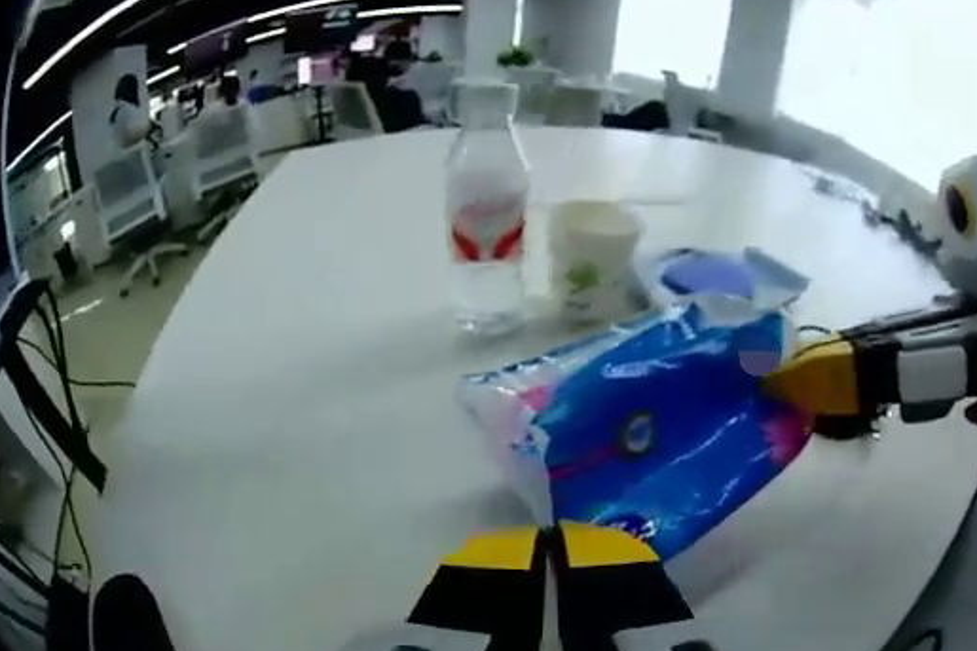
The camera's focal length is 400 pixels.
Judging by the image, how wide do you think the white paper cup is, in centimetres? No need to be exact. 6 centimeters
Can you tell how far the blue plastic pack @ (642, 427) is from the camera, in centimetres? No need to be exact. 14 centimeters
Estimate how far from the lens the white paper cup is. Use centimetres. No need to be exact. 26 centimeters
